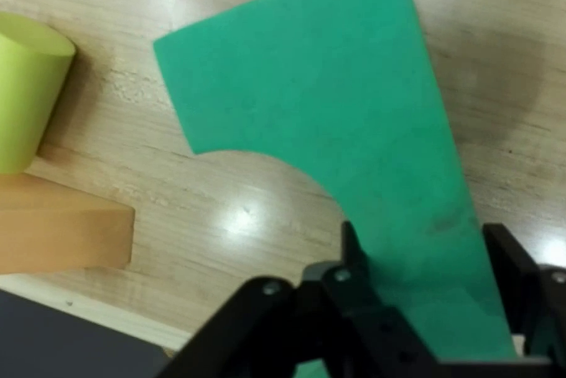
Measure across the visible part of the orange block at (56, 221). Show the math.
Actual size: about 5.1 cm
Edges: (56, 184), (56, 271)
Size in pixels = 271 - 184 = 87 px
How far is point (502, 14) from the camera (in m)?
0.199
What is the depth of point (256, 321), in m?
0.103
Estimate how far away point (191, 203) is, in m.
0.262
